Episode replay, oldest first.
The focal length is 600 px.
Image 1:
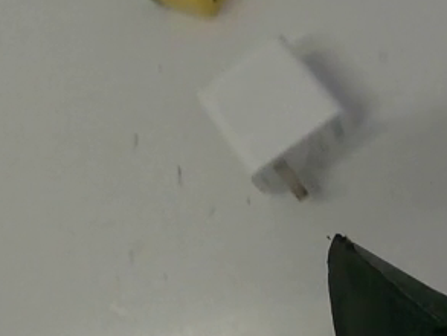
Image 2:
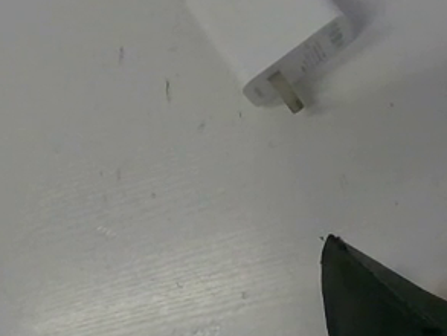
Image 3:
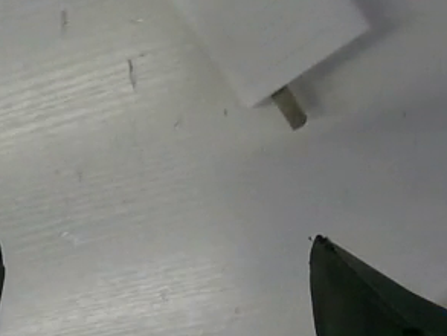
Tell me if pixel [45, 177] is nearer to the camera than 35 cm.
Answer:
Yes.
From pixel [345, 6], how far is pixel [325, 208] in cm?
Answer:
8.2 cm.
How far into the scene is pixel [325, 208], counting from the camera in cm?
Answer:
24.5 cm.
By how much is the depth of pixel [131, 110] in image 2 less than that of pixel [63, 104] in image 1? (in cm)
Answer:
5.7 cm.
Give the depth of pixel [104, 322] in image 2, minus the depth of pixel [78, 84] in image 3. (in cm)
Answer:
4.4 cm.
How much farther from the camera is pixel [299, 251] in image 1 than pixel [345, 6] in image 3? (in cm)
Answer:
8.9 cm.
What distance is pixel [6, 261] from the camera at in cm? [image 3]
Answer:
27.1 cm.
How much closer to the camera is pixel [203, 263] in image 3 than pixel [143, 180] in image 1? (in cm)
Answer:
7.5 cm.
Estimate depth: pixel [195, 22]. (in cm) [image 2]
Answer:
28.2 cm.
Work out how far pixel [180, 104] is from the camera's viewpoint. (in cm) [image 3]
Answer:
24.5 cm.
